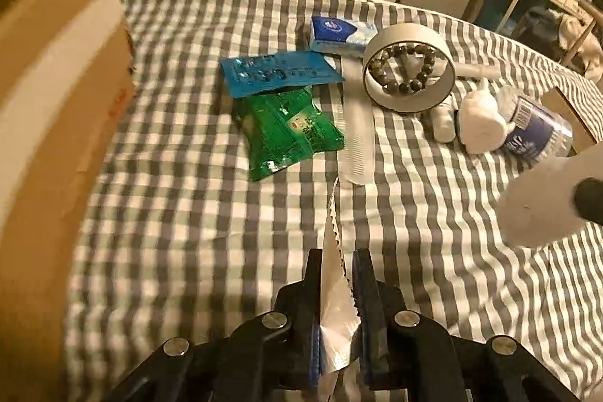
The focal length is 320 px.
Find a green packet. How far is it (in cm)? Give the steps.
Location: (284, 128)
Opposite edges: (248, 139), (328, 119)
Span in pixels = √((328 − 248)² + (139 − 119)²) = 82 px
Actual span ≈ 6.2 cm
Depth = focal length × actual span / span in pixels = 320 × 6.2 / 82 = 24.2 cm
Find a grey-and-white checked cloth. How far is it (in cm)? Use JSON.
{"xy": [186, 247], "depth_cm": 18.1}
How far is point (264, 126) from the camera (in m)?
0.22
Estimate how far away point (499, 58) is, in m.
0.37
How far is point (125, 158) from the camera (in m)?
0.20
